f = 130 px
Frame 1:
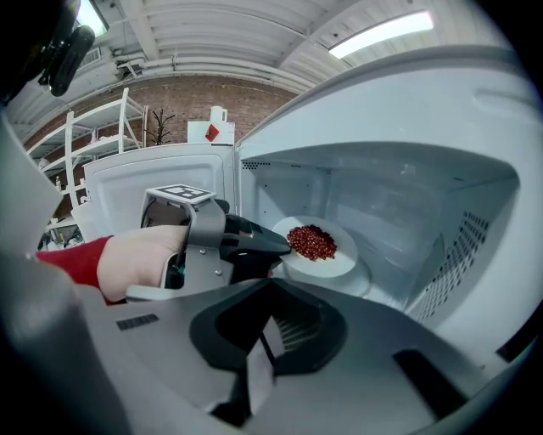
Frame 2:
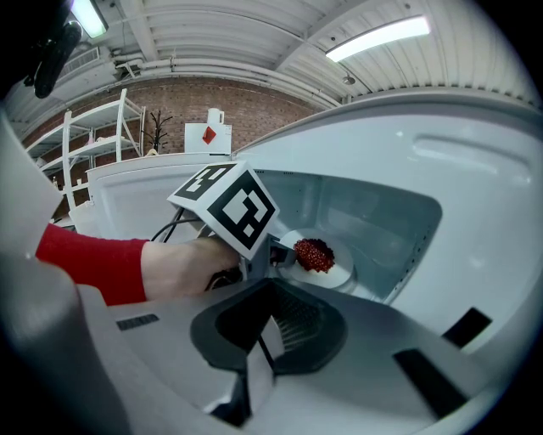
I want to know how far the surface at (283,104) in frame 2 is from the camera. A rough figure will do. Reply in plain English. That's 2.0 metres.
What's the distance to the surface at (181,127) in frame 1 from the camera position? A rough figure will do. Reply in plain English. Close to 1.5 metres.
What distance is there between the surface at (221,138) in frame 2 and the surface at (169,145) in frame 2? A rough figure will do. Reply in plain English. Around 1.0 metres.
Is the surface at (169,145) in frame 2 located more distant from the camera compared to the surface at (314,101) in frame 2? no
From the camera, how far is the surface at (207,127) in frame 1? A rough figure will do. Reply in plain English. I'd say 1.2 metres.
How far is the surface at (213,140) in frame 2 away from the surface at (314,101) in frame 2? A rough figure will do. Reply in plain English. Straight line: 2.4 metres.
